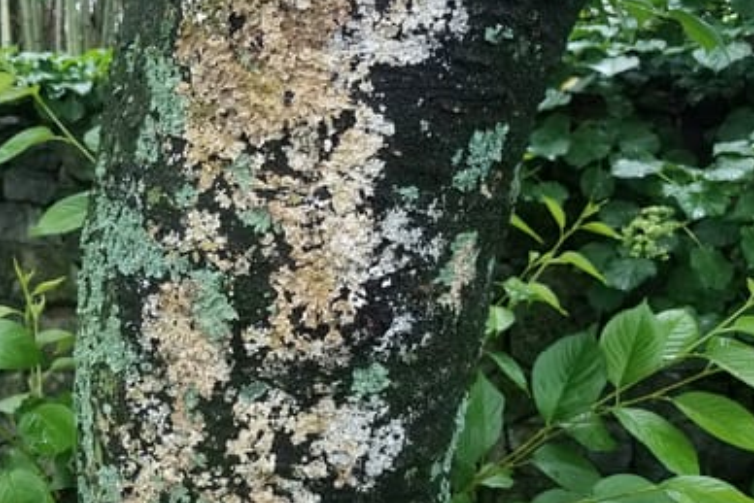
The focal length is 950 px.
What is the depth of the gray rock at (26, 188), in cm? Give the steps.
Edge pixels: (2, 182), (57, 190)
Real size ≈ 16.3 cm
Size in the image = √((57 - 2)² + (190 - 182)²) = 56 px
Distance from the camera = focal length · real size / size in the image = 950 · 16.3 / 56 = 276.5 cm
